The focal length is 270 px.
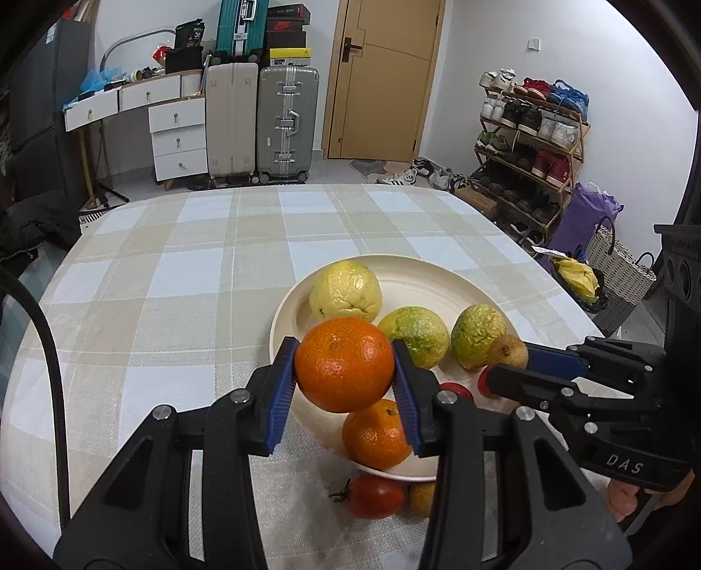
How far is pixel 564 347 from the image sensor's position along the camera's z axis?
216 millimetres

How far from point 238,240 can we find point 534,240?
156.3 centimetres

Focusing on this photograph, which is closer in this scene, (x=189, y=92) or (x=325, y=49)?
(x=189, y=92)

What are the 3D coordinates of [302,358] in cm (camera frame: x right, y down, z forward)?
(-1.6, 3.2, 10.0)

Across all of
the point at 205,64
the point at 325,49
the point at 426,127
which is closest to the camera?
the point at 205,64

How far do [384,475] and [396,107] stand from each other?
247.3 centimetres

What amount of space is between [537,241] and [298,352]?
63.58 inches

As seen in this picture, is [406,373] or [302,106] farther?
[302,106]

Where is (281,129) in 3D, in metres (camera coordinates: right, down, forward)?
(-0.355, -0.841, 1.366)

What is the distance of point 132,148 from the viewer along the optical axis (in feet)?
4.454

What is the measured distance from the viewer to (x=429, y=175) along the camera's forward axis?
6.662 ft

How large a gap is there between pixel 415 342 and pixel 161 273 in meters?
0.247

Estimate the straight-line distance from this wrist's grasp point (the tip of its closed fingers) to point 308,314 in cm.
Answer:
8.2

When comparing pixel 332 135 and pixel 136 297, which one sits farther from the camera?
pixel 332 135

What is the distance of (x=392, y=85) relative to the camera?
1.833 m

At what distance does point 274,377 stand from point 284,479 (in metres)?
0.086

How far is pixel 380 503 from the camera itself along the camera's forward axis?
3.71 inches

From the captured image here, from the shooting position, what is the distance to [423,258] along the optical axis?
311 millimetres

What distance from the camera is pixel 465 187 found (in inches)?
58.84

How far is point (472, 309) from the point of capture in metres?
0.184

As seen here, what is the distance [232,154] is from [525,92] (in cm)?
171.4

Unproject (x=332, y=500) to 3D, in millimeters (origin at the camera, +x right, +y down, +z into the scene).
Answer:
(-6, 126, 111)

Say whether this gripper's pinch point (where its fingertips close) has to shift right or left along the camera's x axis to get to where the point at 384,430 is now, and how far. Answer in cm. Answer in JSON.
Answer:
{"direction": "right", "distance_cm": 2.0}

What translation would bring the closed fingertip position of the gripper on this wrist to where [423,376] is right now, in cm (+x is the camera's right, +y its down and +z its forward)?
(2.9, 0.2, -4.0)

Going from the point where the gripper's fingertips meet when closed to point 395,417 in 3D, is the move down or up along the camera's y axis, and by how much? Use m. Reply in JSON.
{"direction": "down", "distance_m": 0.038}

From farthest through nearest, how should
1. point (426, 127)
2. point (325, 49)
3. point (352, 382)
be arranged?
point (426, 127), point (325, 49), point (352, 382)

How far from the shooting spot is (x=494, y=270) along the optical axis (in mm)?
313
